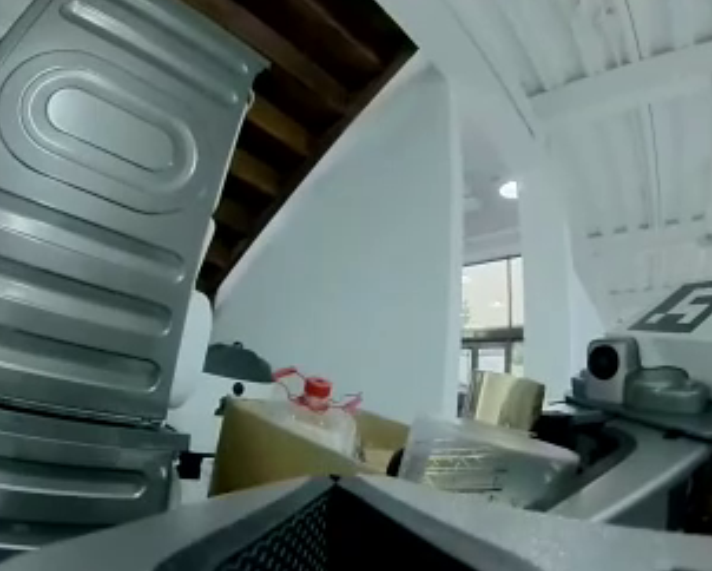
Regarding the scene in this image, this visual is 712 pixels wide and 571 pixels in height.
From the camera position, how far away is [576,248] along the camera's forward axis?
3.164 meters

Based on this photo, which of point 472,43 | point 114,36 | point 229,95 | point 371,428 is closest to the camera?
point 114,36

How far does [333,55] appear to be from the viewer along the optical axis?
58.83 inches

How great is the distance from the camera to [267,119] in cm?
157.3

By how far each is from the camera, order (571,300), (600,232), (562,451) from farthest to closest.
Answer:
(600,232) → (571,300) → (562,451)

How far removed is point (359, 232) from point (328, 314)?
399 mm

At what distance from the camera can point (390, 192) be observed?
155.1 cm

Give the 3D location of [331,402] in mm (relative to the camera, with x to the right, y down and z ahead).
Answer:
(-56, 268, 785)

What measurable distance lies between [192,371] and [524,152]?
2.018m

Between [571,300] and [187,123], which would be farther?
[571,300]

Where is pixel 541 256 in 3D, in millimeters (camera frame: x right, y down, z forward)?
(1024, -171, 1855)

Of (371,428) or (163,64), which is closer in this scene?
(163,64)

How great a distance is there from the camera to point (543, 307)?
5.780 feet

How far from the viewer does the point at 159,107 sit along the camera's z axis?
57.4 centimetres

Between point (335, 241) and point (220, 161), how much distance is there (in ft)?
3.456

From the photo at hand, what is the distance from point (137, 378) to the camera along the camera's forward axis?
1.639 feet

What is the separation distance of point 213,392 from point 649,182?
3217 millimetres

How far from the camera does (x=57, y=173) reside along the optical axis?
17.29 inches

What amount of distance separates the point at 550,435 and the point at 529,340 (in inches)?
71.15

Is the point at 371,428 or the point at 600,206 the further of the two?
the point at 600,206

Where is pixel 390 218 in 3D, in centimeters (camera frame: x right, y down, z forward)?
(14.5, -28.7, 149.9)

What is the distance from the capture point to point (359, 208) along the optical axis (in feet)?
5.445

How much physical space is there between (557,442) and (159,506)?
60.7cm
